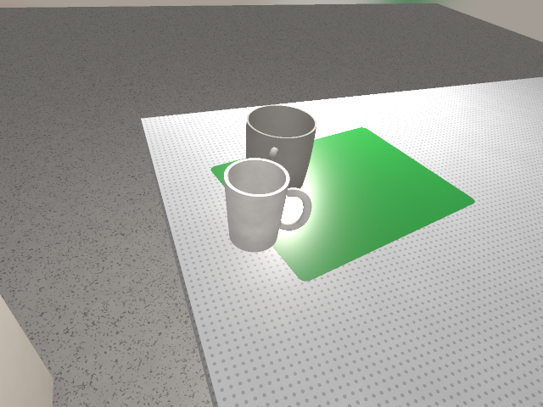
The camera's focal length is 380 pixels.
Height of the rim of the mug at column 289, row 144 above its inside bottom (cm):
9.5
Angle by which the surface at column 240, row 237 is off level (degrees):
86
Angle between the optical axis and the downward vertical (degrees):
50
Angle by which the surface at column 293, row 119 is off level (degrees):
90
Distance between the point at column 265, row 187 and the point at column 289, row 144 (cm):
6.6
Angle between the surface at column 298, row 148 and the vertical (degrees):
1
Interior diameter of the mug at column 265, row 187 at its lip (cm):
6.5
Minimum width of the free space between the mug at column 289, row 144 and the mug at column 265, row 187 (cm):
1.0
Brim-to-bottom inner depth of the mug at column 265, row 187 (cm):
8.9
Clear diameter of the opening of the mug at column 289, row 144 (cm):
9.0
